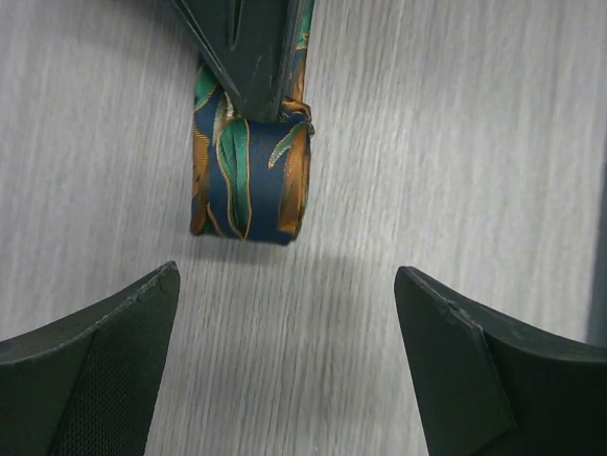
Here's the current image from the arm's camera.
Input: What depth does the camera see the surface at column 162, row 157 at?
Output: approx. 7.3 in
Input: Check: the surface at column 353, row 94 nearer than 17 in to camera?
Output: yes
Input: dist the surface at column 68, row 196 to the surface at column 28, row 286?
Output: approx. 1.7 in
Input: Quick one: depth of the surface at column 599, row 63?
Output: approx. 8.2 in
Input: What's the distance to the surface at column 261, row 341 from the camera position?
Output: approx. 7.3 in
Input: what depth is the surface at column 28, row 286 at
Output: approx. 7.0 in
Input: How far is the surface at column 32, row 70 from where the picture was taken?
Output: approx. 7.2 in
